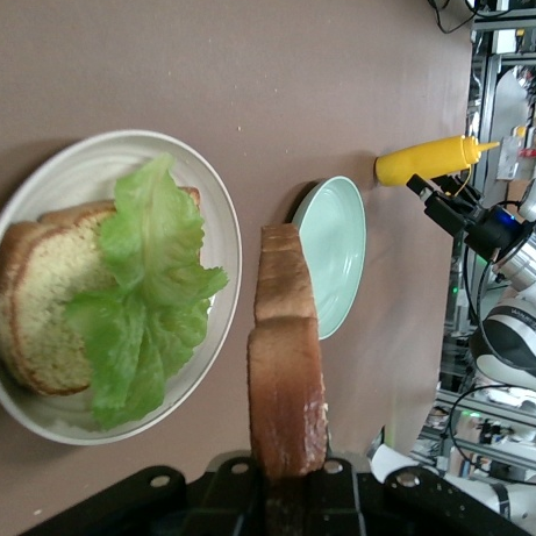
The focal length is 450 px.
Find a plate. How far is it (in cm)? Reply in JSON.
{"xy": [81, 174], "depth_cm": 26.0}
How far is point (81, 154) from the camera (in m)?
0.25
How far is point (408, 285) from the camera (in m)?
1.02
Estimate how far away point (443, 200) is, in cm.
64.9
